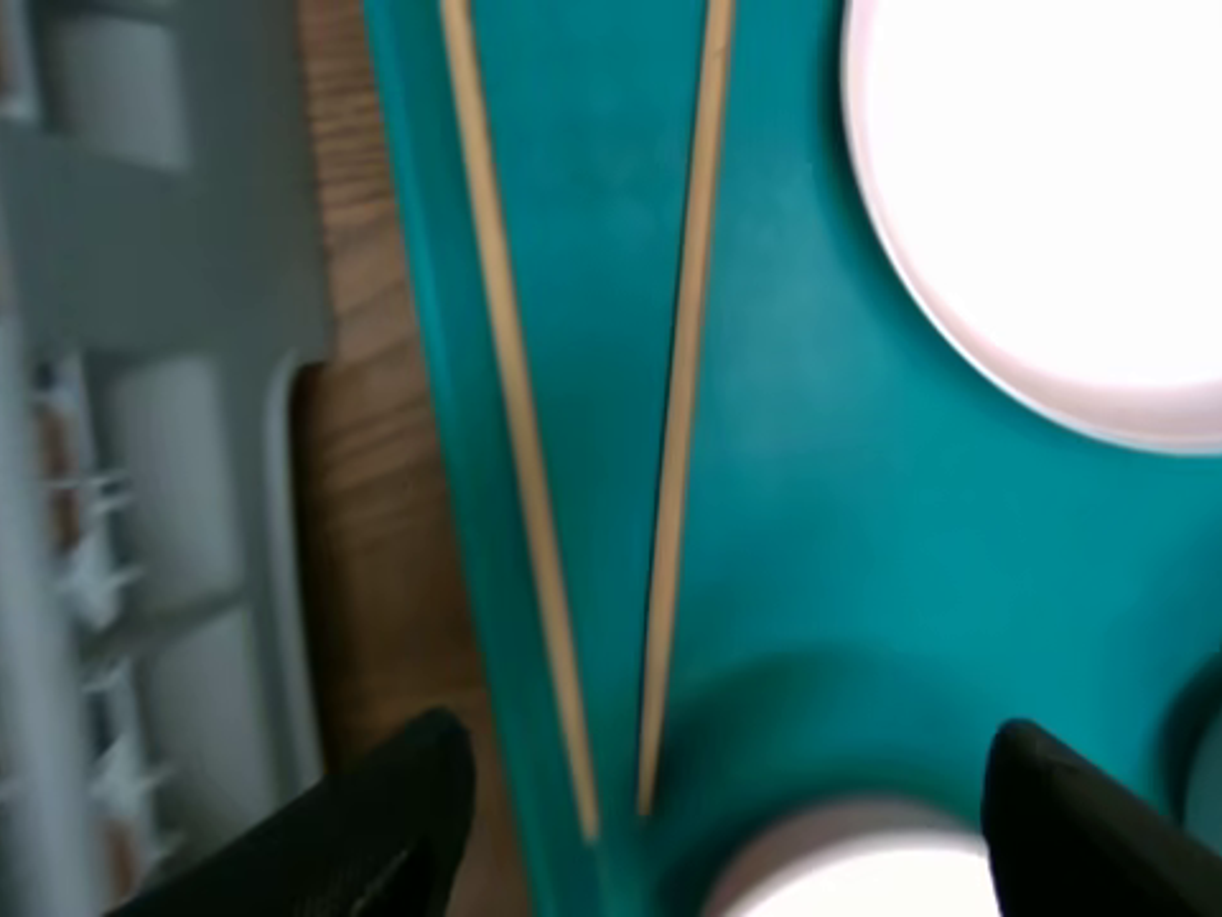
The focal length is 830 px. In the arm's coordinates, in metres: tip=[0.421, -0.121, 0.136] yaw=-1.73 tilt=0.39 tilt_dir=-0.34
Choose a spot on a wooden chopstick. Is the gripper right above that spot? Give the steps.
Wooden chopstick: at (568, 704)
Spot straight below the gripper: (692, 549)
Error right in the picture ≈ -0.034 m
Error up in the picture ≈ -0.043 m
Picture right, in the arm's axes = (cos(yaw), sin(yaw)) = (cos(-1.73), sin(-1.73)) = (-0.159, -0.987)
Picture up, in the arm's axes = (-sin(yaw), cos(yaw)) = (0.987, -0.159)
Move = error right * picture right + error up * picture up = -0.034 * (-0.159, -0.987) + (-0.043) * (0.987, -0.159) = (-0.037, 0.040) m
Goal = tip + move = (0.421, -0.121) + (-0.037, 0.040) = (0.384, -0.081) m
Length of the move = sqrt((-0.037)^2 + 0.040^2) = 0.054 m
Lined up (within 0.02 m)? 0.054 >= 0.02, so no
